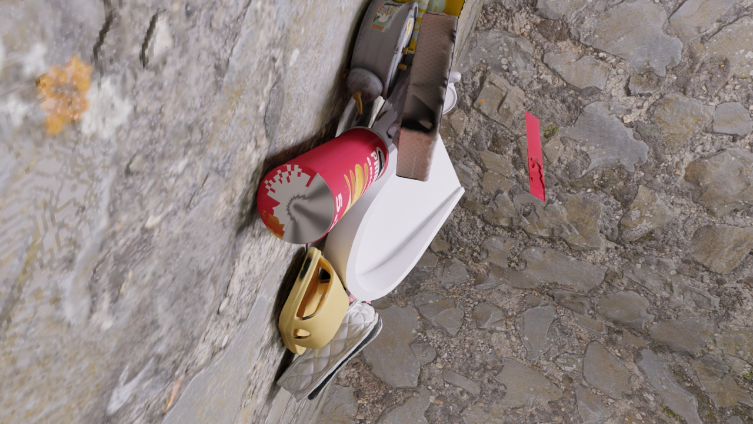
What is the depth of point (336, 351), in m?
0.90
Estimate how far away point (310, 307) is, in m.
0.73
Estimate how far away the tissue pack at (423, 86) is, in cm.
61.8
